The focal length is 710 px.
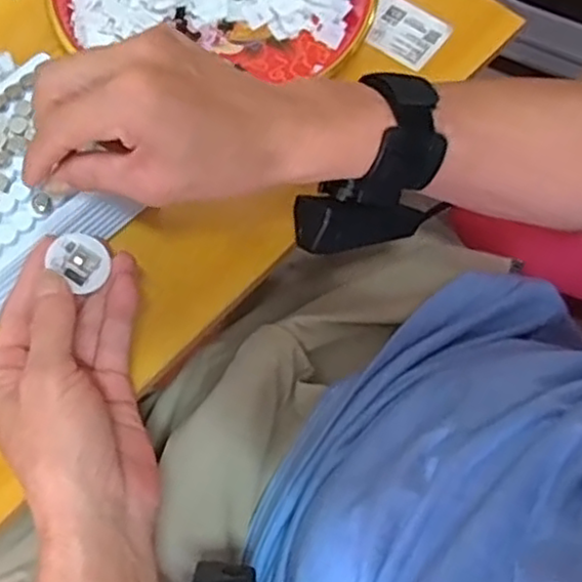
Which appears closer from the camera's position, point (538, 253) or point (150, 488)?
point (150, 488)

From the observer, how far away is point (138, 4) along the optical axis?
1.577 ft

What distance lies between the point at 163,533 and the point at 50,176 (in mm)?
197

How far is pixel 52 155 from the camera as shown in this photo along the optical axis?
0.333 meters

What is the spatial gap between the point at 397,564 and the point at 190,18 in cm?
37.6

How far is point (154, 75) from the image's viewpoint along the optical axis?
12.26 inches

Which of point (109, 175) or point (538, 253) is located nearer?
point (109, 175)

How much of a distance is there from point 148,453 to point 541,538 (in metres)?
0.178

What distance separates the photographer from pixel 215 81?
1.091 ft

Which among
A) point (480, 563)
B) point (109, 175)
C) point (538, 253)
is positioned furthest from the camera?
point (538, 253)

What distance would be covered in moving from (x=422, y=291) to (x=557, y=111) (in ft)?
0.417

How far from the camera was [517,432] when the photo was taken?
33.2cm

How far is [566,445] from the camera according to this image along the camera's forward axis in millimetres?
322

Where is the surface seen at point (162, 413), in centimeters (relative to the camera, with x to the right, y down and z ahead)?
(-8.6, 8.1, 45.5)

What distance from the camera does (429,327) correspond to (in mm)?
423

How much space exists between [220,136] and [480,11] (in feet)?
1.004

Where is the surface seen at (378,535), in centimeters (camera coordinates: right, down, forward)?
(3.8, 11.0, 32.1)

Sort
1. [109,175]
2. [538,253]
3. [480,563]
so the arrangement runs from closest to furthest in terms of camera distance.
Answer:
[480,563]
[109,175]
[538,253]

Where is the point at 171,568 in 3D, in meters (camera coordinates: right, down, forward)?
(-0.064, 0.147, 0.362)

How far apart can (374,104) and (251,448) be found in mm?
195

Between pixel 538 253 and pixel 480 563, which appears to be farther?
pixel 538 253

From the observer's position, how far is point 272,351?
1.363 feet

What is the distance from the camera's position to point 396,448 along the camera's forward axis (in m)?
0.349
